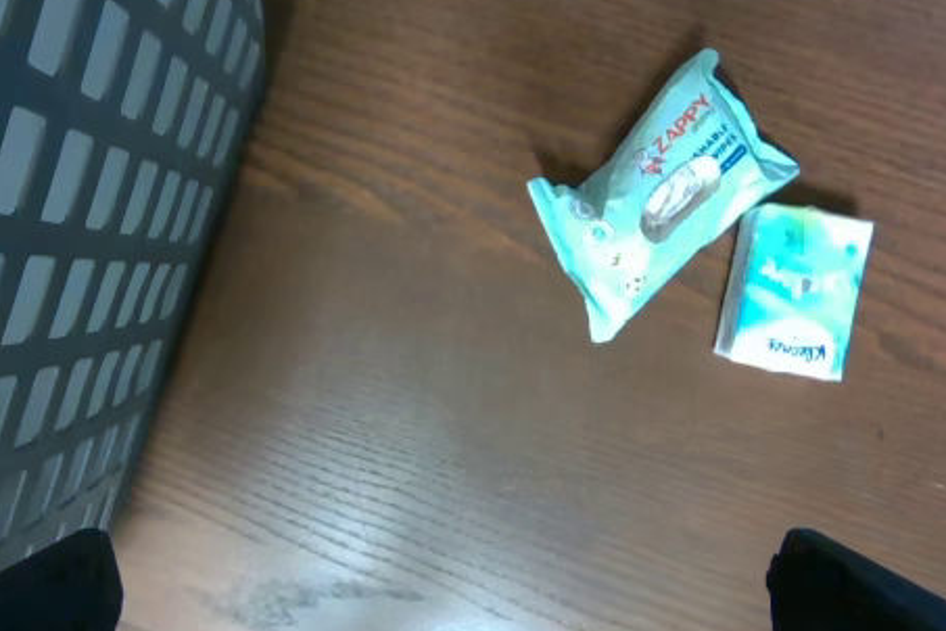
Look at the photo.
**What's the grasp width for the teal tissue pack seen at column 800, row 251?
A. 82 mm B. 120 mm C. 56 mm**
C

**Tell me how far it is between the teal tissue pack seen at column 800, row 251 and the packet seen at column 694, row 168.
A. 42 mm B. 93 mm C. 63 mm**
C

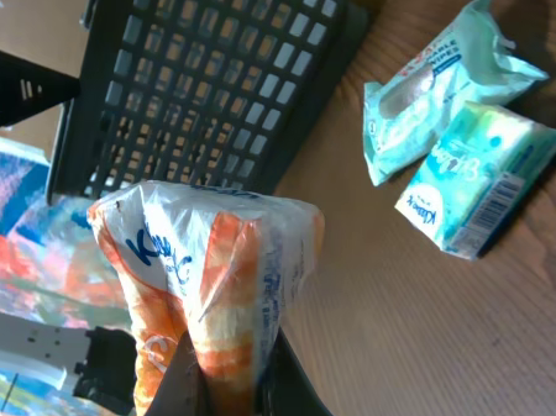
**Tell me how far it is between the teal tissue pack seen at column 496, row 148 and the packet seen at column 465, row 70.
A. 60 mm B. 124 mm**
A

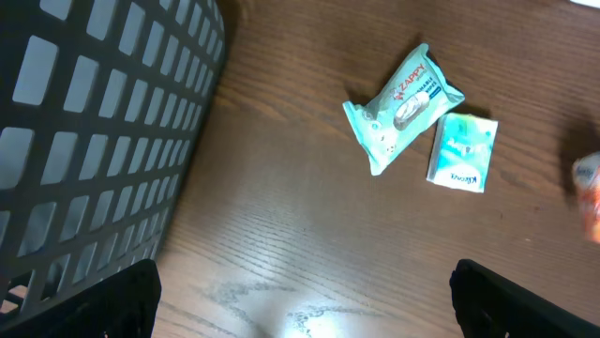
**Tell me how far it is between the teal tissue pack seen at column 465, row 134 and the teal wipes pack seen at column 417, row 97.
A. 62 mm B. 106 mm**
A

